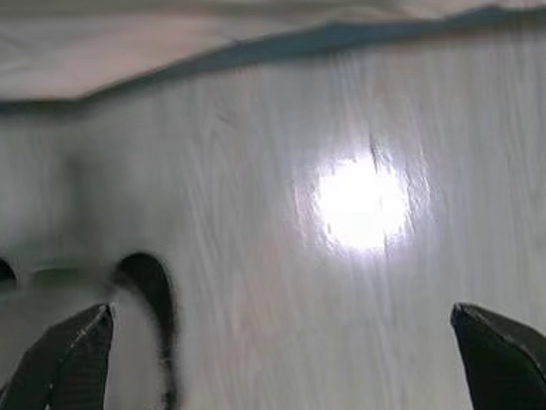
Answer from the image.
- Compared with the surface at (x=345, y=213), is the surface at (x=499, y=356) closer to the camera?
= Yes
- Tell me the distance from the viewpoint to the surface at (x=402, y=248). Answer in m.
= 0.621
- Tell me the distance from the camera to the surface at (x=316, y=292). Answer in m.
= 0.620
